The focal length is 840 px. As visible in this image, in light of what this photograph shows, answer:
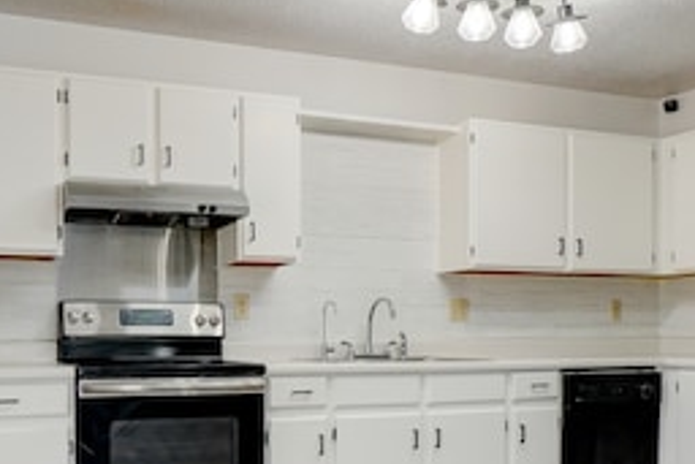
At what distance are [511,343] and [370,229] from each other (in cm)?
111

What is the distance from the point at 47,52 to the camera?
3904mm

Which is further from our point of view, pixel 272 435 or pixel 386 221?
pixel 386 221

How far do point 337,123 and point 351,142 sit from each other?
0.19 metres

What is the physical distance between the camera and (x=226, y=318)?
417cm

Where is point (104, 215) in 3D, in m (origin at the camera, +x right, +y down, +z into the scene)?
(-1.08, -0.07, 3.67)

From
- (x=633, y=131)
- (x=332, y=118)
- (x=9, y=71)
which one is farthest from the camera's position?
(x=633, y=131)

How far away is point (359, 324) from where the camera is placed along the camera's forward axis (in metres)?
4.54

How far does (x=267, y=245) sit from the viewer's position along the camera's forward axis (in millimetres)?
3961

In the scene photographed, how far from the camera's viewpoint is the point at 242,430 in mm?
3495

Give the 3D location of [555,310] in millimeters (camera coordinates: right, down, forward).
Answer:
(1217, 487, 5126)

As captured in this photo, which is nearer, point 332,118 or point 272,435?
point 272,435

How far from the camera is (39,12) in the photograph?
3842 millimetres

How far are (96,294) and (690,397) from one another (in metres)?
3.02

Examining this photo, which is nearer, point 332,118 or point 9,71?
point 9,71

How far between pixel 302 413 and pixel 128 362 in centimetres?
80

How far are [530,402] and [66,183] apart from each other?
2436mm

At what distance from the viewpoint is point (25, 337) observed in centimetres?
372

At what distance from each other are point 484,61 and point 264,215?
1.56 m

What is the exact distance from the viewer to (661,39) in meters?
4.44

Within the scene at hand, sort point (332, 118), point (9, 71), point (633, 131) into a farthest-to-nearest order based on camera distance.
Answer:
point (633, 131), point (332, 118), point (9, 71)

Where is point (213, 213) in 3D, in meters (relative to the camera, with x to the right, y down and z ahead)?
(-0.59, -0.07, 3.68)

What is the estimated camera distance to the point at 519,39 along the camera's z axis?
351 cm
